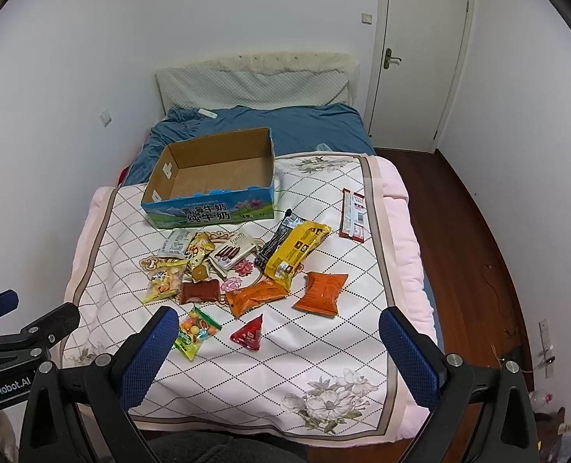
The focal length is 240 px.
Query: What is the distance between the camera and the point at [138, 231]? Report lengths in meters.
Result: 0.595 meters
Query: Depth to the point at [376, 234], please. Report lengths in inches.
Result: 21.5 inches
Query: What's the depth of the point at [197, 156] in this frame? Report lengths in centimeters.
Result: 71.1 centimeters
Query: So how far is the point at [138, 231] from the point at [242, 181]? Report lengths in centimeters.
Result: 33.7 centimeters
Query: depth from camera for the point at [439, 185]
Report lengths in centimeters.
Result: 186.3 centimeters
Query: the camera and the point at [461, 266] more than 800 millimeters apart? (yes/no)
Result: Yes
